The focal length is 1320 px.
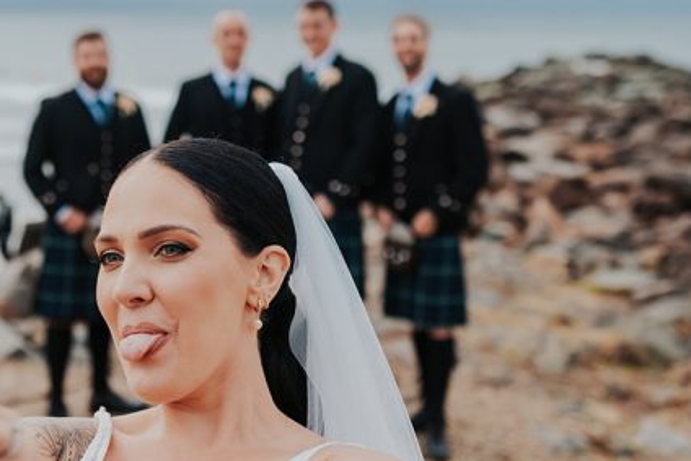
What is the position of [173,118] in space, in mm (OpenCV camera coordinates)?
(-1005, -660, 7742)

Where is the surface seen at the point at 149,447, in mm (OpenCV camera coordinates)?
(-320, 355, 2139)

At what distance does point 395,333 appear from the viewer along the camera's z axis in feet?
30.9

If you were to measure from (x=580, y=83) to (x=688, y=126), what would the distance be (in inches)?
333

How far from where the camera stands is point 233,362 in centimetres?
213

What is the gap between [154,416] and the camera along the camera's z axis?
2235mm

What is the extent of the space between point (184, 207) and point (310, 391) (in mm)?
683

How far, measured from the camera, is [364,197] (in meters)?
7.81

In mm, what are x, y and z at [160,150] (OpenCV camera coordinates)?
(-291, -127, 2083)

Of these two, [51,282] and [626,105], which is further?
[626,105]

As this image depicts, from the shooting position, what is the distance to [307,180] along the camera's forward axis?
7.59 meters

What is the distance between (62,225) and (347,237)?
5.44 ft

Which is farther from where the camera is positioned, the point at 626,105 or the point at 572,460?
the point at 626,105

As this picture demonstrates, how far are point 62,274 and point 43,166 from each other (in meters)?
0.69

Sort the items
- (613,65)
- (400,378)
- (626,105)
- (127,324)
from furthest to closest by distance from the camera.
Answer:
(613,65)
(626,105)
(400,378)
(127,324)

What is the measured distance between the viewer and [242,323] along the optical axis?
2.11m

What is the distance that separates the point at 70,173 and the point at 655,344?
15.0 ft

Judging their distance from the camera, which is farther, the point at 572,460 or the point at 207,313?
the point at 572,460

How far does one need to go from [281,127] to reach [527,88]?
77.0 feet

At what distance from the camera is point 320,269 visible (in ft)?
8.49

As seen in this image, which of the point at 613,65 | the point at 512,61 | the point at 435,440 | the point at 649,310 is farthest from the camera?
the point at 512,61

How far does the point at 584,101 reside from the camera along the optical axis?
2774cm

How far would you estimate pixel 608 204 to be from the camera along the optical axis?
1595 centimetres
